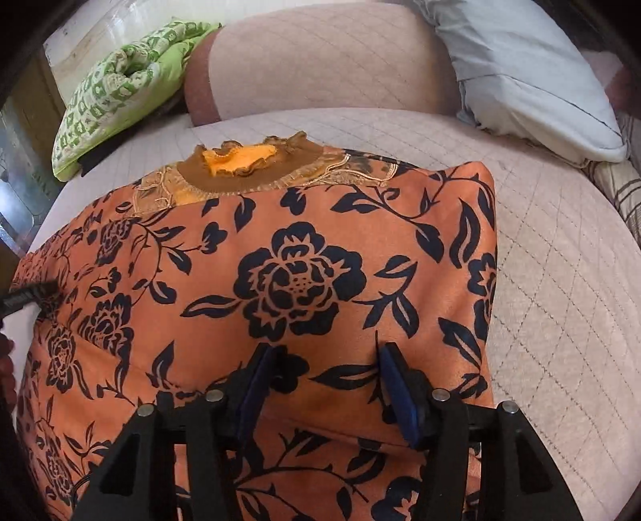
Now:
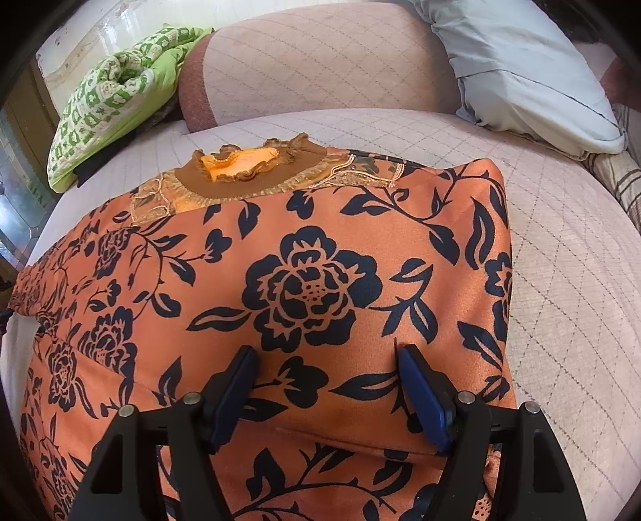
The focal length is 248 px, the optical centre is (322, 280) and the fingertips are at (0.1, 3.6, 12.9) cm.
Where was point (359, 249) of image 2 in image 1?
[346, 245]
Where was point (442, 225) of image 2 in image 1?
[429, 224]
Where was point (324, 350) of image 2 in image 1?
[306, 340]
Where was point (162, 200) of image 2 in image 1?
[163, 192]
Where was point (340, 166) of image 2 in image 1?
[335, 164]
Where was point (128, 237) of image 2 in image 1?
[129, 227]
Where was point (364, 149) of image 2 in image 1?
[360, 148]
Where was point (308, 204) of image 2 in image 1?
[300, 201]
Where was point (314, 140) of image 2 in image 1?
[312, 139]
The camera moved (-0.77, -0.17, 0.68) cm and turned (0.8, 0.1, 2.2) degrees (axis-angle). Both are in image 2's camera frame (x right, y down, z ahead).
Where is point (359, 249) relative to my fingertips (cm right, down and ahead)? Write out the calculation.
In image 1: (346, 245)
Lens distortion: small
Without the rotation = (346, 245) rotated by (-0.8, -0.1, -2.2) degrees = (344, 248)
Shift in x = 344 - 359 = -15 px
Pixels from centre = 344 - 322 = 22 px
Depth = (focal length * move right - pixels from centre * move ahead) / shift = (248 * (-0.77) - 22 * 0.68) / (-15) = (-190.96 - 14.96) / (-15) = -205.92 / (-15) = 13.7 cm
Right of the camera = (x - centre x) * depth / focal length = (359 - 322) * 13.7 / 248 = 2.0 cm
Down from the camera = (y - centre y) * depth / focal length = (249 - 280) * 13.7 / 248 = -1.7 cm
From the fingertips = (right, down, depth) - fingertips = (2.0, -1.7, 13.7) - (0.1, 3.6, 12.9) = (1.9, -5.3, 0.8) cm
Would closing now pinch that exact spot? no
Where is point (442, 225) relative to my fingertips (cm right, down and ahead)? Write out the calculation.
In image 1: (429, 224)
Lens distortion: too large to triangulate
Depth ≈ 13.5 cm
Right of the camera ≈ 7.3 cm
Down from the camera ≈ -3.3 cm
From the fingertips = (right, down, depth) - fingertips = (7.3, -3.3, 13.5) - (0.1, 3.6, 12.9) = (7.2, -6.9, 0.6) cm
Would closing now pinch that exact spot? no
